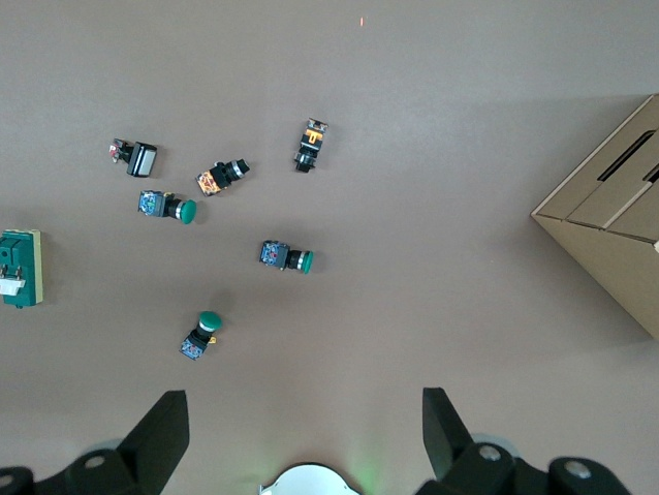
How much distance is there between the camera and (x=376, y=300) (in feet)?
2.142

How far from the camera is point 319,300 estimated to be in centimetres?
65.5

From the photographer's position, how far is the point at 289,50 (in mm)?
580

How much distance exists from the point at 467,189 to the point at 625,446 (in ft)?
1.786

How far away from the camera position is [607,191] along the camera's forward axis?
49.4cm

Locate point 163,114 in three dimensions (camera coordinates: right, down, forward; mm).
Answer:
(-250, -201, 602)

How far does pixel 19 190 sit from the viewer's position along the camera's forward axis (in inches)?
24.81

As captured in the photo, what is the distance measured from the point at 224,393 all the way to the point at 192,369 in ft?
0.227

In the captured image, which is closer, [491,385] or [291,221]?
[291,221]

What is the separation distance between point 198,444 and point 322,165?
0.540 m

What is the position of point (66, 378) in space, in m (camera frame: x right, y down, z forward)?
(-0.460, 0.230, 0.694)

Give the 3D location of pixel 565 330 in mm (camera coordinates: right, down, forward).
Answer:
(392, 137, 655)

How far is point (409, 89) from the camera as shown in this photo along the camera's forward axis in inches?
23.11

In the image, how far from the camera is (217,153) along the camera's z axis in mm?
612

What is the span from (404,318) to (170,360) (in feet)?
1.322

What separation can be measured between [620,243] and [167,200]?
592mm

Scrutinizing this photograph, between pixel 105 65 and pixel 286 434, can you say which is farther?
pixel 286 434

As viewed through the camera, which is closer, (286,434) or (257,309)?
(257,309)

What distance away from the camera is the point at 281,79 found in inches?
23.17

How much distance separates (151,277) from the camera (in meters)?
0.654

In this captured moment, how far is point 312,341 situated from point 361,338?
81mm
